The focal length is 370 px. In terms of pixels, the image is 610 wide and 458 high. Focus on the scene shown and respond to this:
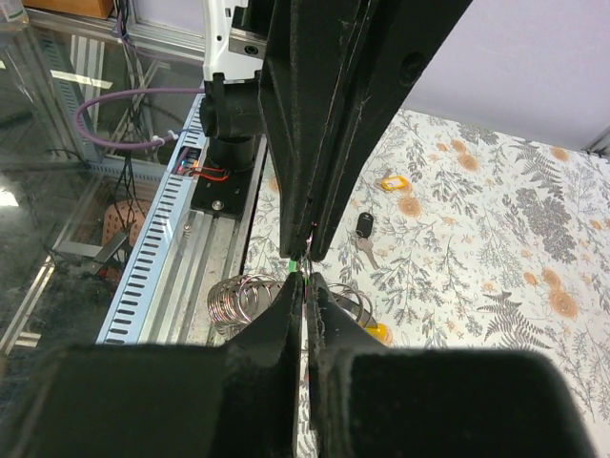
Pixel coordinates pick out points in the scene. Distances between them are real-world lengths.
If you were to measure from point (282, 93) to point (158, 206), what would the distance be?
15.39 inches

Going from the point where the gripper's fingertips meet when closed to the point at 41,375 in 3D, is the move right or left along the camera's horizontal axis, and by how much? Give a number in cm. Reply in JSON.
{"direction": "left", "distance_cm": 2.3}

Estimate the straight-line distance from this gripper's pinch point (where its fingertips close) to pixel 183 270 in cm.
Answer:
33.3

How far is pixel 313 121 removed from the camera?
11.7cm

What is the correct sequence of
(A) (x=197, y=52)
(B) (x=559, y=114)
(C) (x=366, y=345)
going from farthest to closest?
(B) (x=559, y=114)
(A) (x=197, y=52)
(C) (x=366, y=345)

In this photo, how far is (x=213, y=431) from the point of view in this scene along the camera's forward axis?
3.0 cm

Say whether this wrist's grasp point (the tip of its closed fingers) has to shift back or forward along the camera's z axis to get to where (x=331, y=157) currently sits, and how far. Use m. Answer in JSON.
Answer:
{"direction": "back", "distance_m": 0.023}

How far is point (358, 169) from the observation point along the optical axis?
0.427 feet

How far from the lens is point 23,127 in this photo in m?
0.512

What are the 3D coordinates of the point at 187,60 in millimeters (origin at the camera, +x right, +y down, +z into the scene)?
(-223, -317, 681)

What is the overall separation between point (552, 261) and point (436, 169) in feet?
0.771

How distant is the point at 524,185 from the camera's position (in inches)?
26.52

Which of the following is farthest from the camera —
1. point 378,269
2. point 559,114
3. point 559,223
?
point 559,114

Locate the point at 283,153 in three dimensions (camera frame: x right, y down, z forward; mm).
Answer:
(-11, -34, 158)

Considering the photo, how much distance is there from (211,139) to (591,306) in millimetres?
605

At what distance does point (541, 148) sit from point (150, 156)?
0.735 metres

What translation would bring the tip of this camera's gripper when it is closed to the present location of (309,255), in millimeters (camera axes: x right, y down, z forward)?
(1, -10, 1)

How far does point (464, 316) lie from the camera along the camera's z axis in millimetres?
496

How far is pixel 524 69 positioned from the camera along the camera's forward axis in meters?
0.709

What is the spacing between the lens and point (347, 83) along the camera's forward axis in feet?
0.377

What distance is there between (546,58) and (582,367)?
21.56 inches

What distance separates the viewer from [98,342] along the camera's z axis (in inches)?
15.11

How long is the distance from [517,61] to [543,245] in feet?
1.177

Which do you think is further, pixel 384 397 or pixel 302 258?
pixel 302 258

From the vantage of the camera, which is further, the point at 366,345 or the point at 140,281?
the point at 140,281

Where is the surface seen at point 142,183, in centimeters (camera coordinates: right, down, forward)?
(-22.4, -6.7, 50.2)

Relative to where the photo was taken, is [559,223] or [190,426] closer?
[190,426]
